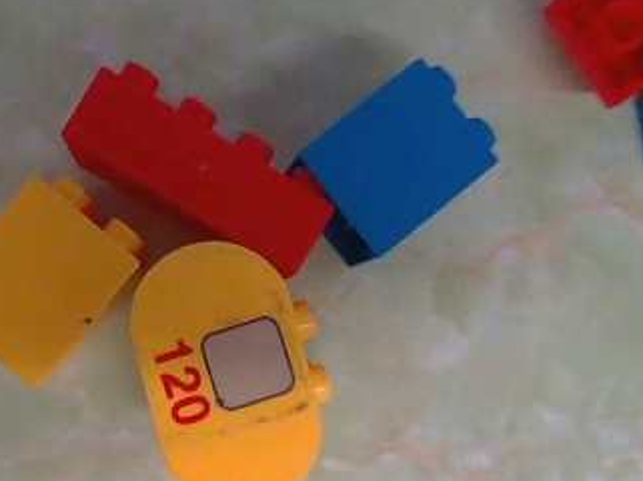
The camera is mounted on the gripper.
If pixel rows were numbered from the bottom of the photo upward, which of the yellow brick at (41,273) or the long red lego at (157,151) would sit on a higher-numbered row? the long red lego
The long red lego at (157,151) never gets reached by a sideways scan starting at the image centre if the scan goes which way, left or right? right
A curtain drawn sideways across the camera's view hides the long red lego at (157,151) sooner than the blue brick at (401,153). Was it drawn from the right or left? left
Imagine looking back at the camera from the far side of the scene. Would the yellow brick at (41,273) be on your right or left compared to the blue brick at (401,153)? right
